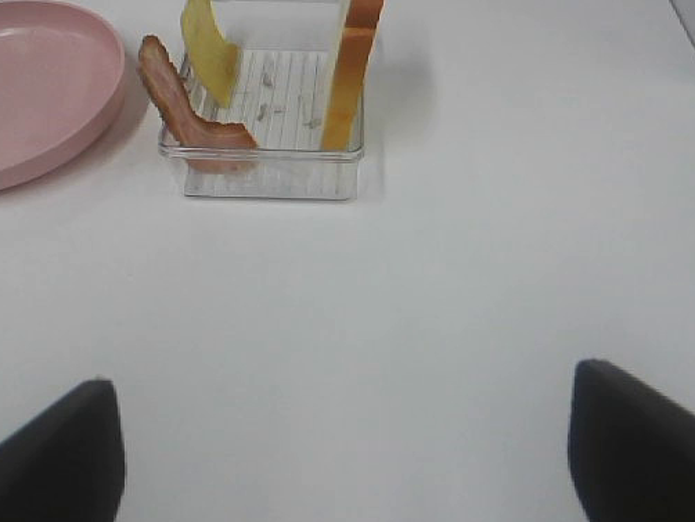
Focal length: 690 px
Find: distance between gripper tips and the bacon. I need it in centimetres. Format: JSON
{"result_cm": 37}
